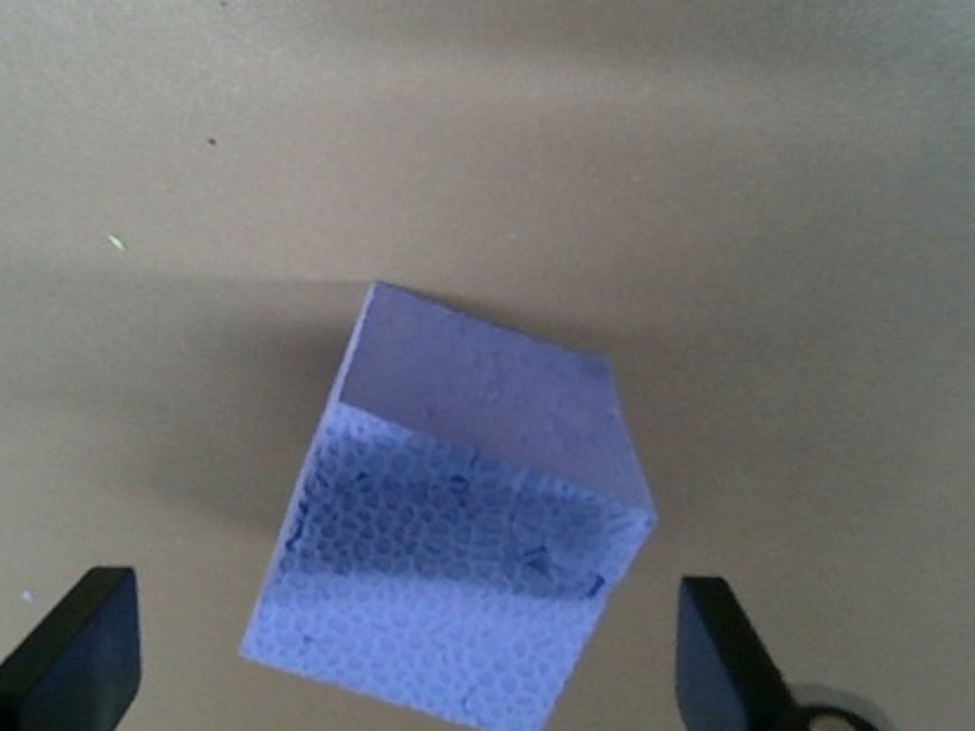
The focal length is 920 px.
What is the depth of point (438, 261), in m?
0.209
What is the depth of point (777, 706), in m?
0.114
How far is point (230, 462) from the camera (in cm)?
22.8
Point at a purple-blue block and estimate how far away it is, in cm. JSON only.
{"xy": [472, 509], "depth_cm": 16.1}
